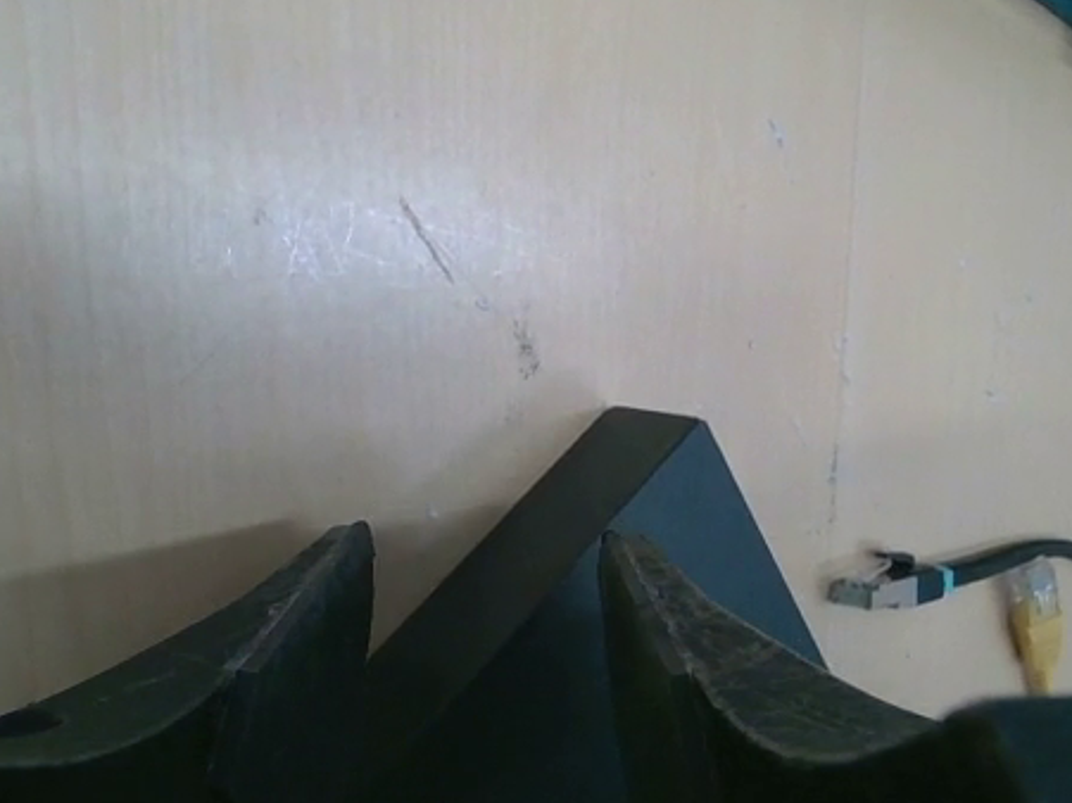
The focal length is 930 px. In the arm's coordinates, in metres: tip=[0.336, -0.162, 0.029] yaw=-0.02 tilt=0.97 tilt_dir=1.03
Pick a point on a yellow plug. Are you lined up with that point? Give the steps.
Yellow plug: pixel (1035, 621)
Spot straight below the gripper: (425, 527)
Error right in the image ≈ 0.234 m
Error up in the image ≈ -0.058 m
Image right, in the arm's axes = (cos(yaw), sin(yaw)) = (cos(-0.02), sin(-0.02)) = (1.000, -0.020)
Image up, in the arm's axes = (-sin(yaw), cos(yaw)) = (0.020, 1.000)
Move = error right * image right + error up * image up = 0.234 * (1.000, -0.020) + (-0.058) * (0.020, 1.000) = (0.233, -0.063) m
New position = tip + move = (0.336, -0.162) + (0.233, -0.063) = (0.569, -0.225) m
Distance to move = sqrt(0.233^2 + (-0.063)^2) = 0.241 m
Lined up (within 0.02 m)? 0.241 >= 0.02, so no
